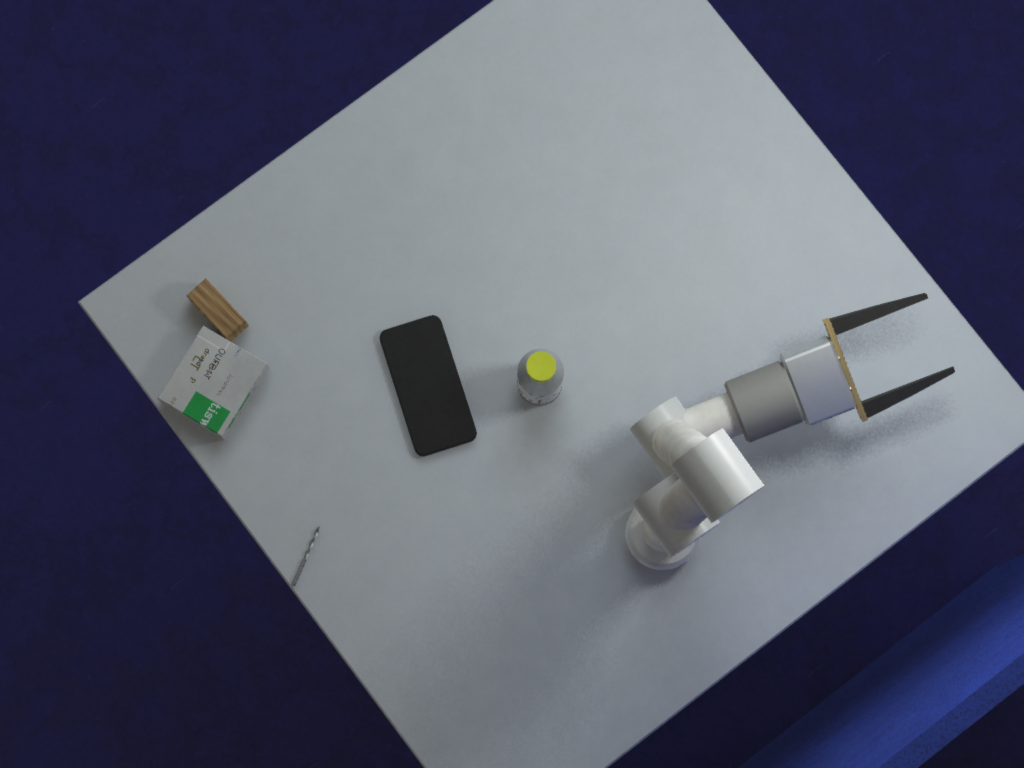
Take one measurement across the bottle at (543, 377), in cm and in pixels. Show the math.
Actual size ≈ 4.7 cm
Edge pixels: (517, 377), (563, 377)
Size in the image = 563 - 517 = 46 px
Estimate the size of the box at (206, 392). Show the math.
Actual size ≈ 9.1 cm
Edge pixels: (191, 419), (236, 345)
Size in the image = √((236 - 191)² + (419 - 345)²) = 87 px
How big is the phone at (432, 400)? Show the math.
Actual size ≈ 14.1 cm
Edge pixels: (408, 322), (448, 448)
Size in the image = √((448 - 408)² + (448 - 322)²) = 132 px
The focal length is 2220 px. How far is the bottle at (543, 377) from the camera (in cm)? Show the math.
Depth = focal length × actual size / size in the image = 2220 × 4.7 / 46 = 226.8 cm
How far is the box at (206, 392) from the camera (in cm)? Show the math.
Depth = focal length × actual size / size in the image = 2220 × 9.1 / 87 = 232.2 cm
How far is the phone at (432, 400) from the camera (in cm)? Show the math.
Depth = focal length × actual size / size in the image = 2220 × 14.1 / 132 = 237.1 cm
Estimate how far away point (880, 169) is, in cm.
306.4
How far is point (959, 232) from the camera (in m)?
3.049
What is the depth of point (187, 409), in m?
2.308
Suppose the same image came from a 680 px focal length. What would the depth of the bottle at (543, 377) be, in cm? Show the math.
Depth = focal length × actual size / size in the image = 680 × 4.7 / 46 = 69.5 cm
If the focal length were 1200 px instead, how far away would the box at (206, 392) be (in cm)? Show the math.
Depth = focal length × actual size / size in the image = 1200 × 9.1 / 87 = 125.5 cm
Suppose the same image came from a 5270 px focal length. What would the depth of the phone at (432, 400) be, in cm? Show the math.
Depth = focal length × actual size / size in the image = 5270 × 14.1 / 132 = 562.9 cm
